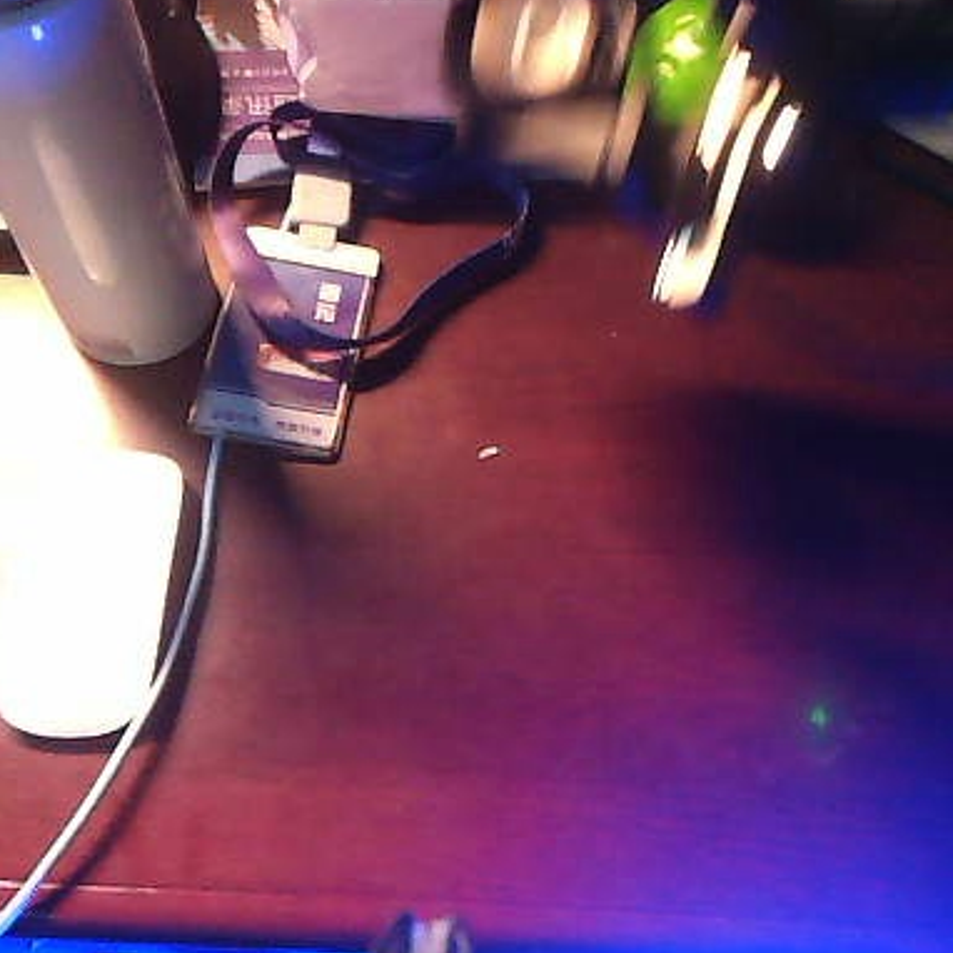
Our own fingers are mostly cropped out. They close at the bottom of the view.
By how much should the gripper move forward to bring its tips level with the badge card at (285, 367)?
Answer:
37.2 centimetres.
Must the end effector translate rightward to align with the badge card at (285, 367)? Yes or no?
Answer:
No.
